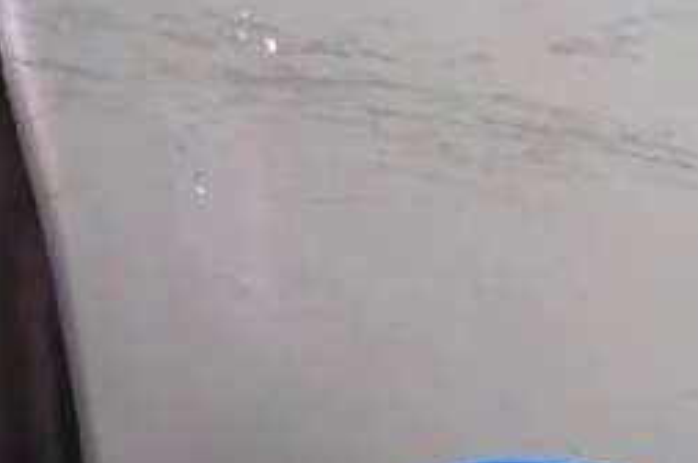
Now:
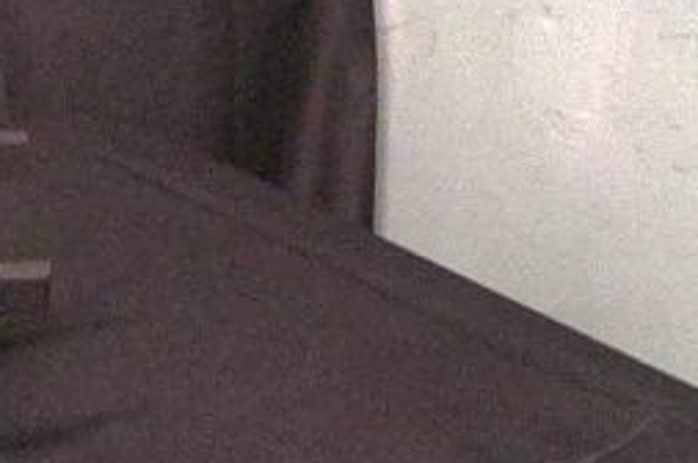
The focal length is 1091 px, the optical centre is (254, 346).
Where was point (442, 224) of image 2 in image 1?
[142, 392]
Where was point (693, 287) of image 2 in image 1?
[387, 449]
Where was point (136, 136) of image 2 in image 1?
out of view
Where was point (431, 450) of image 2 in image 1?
out of view
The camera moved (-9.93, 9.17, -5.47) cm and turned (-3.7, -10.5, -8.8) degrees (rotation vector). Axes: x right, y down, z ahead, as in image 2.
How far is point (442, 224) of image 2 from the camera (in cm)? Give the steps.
Same point in image 1: (142, 392)
Lens distortion: small
Without the rotation = (142, 392) rotated by (3.7, 10.5, 8.8) degrees = (342, 319)
Disparity in x = 342 - 442 = -100 px
Pixels from centre = 342 - 254 = 88 px
Depth = (focal length * move right - pixels from centre * move ahead) / disparity = (1091 * (-9.93) - 88 * (-5.47)) / (-100) = (-10833.63 - (-481.36)) / (-100) = -10352.27 / (-100) = 103.5 cm
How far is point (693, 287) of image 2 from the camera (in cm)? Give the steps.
Same point in image 1: (387, 449)
Lens distortion: small
Without the rotation = (387, 449) rotated by (3.7, 10.5, 8.8) degrees = (582, 416)
Disparity in y = 416 - 287 = 129 px
Pixels from centre = 416 - 346 = 70 px
Depth = (focal length * move down - pixels from centre * move ahead) / disparity = (1091 * 9.17 - 70 * (-5.47)) / 129 = (10004.47 - (-382.9)) / 129 = 10387.37 / 129 = 80.5 cm
